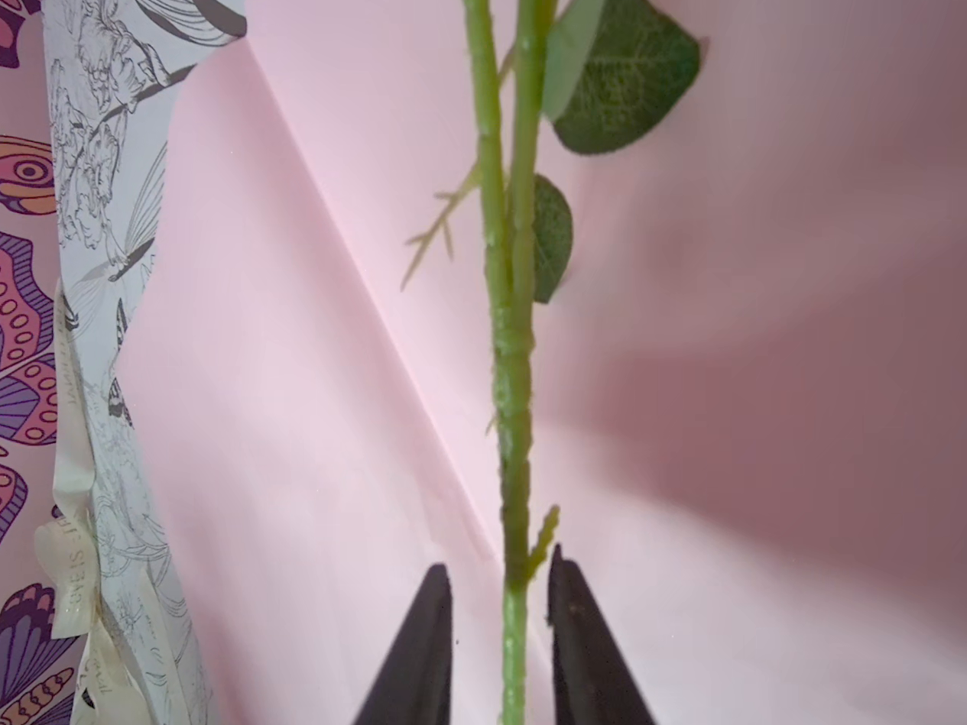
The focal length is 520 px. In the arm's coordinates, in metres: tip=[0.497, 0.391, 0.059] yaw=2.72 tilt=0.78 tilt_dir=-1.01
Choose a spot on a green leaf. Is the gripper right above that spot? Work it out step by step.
Green leaf: at (549, 204)
Where the gripper would land: (596, 512)
Gap right in the image ≈ -0.009 m
Gap up in the image ≈ 0.069 m
Image right, in the arm's axes = (cos(yaw), sin(yaw)) = (cos(2.72), sin(2.72)) = (-0.912, 0.409)
Image up, in the arm's axes = (-sin(yaw), cos(yaw)) = (-0.409, -0.912)
Move = gap right * image right + gap up * image up = -0.009 * (-0.912, 0.409) + 0.069 * (-0.409, -0.912) = (-0.020, -0.067) m
Target = tip + move = (0.497, 0.391) + (-0.020, -0.067) = (0.477, 0.324) m
Length of the move = sqrt((-0.020)^2 + (-0.067)^2) = 0.070 m
Lined up (within 0.02 m)? 0.070 >= 0.02, so no
